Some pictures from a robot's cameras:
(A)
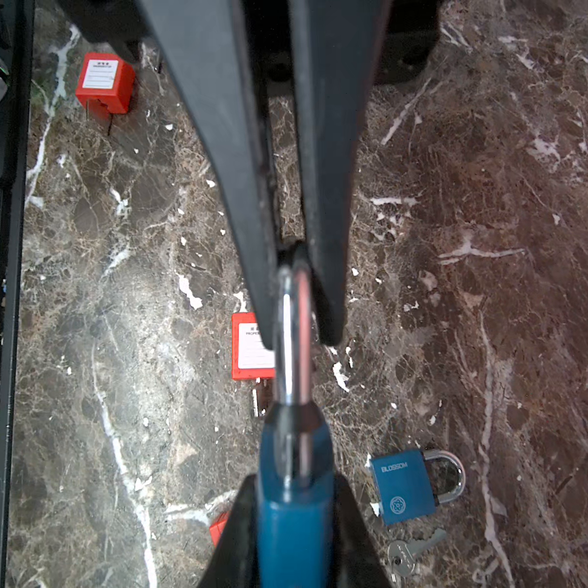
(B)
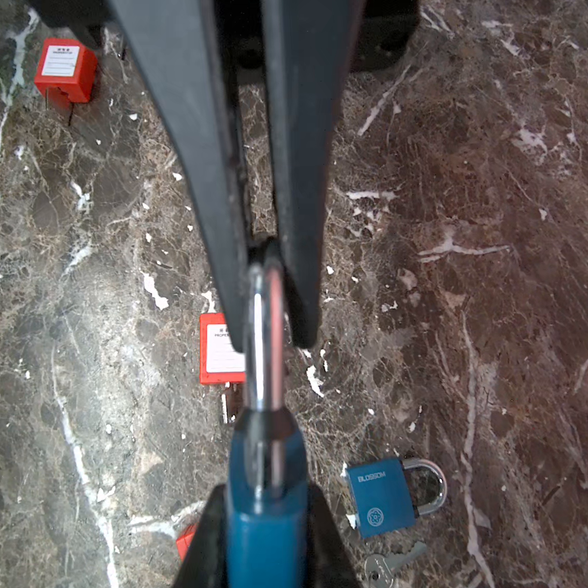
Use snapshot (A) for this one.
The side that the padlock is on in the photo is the right.
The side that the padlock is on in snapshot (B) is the right.
